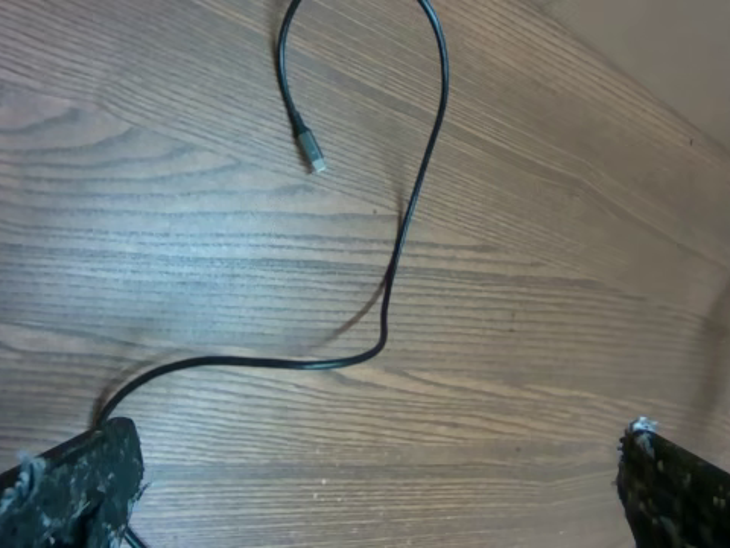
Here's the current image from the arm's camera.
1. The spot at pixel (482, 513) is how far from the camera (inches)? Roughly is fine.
I'd estimate 17 in.
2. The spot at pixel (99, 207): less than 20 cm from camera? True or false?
false
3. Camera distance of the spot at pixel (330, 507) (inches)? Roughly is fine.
14 in from the camera.
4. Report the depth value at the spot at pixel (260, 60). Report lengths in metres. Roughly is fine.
0.34 m.
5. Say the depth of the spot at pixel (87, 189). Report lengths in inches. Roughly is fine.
Roughly 11 in.
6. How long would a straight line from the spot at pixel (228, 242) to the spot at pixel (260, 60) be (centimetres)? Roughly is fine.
13 cm
